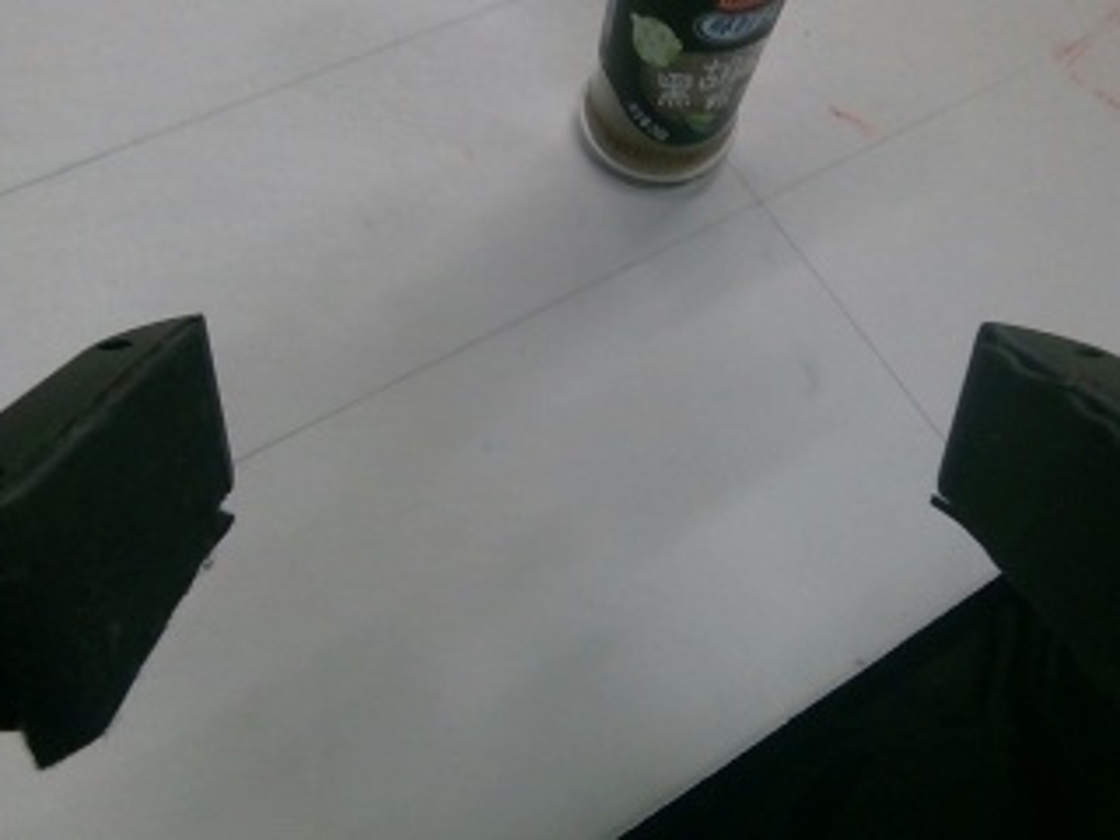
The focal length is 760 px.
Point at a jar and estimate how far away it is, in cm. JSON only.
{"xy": [680, 89], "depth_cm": 16.8}
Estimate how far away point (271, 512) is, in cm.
16.1
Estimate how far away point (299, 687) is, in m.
0.149
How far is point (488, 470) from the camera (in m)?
0.168
